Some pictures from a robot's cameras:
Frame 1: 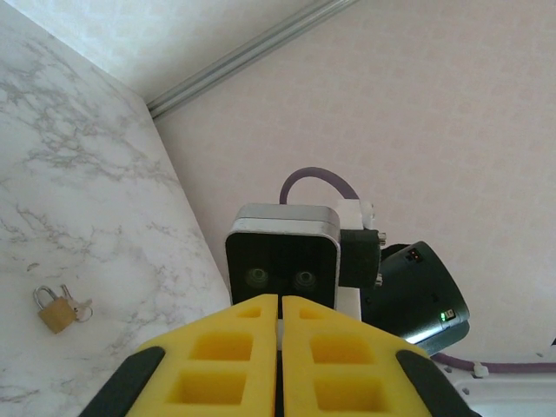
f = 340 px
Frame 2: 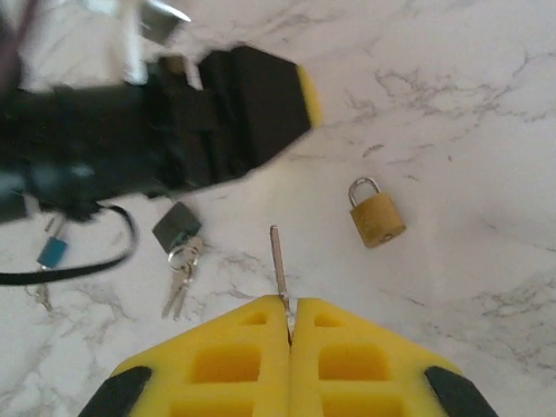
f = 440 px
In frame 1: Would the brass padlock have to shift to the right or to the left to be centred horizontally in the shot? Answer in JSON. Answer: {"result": "right"}
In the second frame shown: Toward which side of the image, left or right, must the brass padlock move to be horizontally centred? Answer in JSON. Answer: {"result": "left"}
